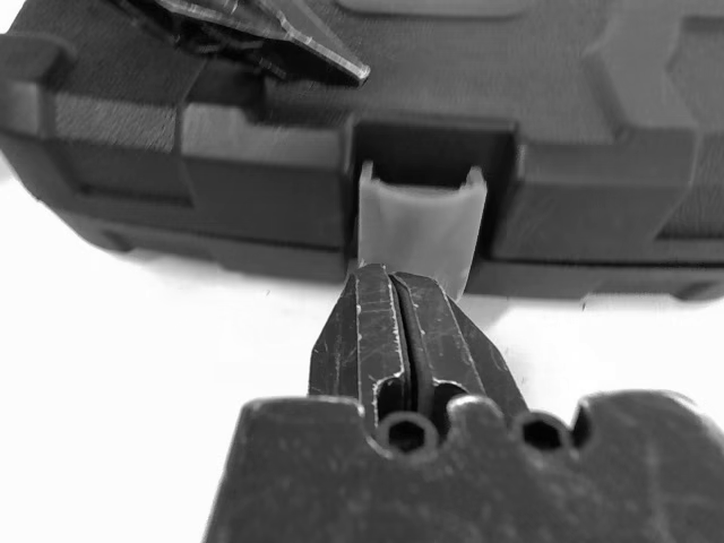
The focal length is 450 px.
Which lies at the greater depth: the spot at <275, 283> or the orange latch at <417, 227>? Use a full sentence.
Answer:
Of the spot at <275, 283> and the orange latch at <417, 227>, the one farther from the camera is the spot at <275, 283>.
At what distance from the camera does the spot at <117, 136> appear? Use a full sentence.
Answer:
The spot at <117, 136> appears at a camera distance of 104 millimetres.
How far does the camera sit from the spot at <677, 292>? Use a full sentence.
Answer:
In camera coordinates, the spot at <677, 292> has a depth of 142 millimetres.
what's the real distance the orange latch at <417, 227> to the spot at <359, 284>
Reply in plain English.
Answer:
Straight-line distance, the orange latch at <417, 227> to the spot at <359, 284>: 17 millimetres.
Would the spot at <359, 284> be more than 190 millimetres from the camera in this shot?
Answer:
no
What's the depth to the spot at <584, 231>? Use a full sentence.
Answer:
From the lens, the spot at <584, 231> is about 109 millimetres away.
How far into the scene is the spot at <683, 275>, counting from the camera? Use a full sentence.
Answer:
The z-distance from the camera to the spot at <683, 275> is 126 millimetres.
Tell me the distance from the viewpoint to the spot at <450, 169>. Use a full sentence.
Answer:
The camera sees the spot at <450, 169> at a depth of 107 millimetres.
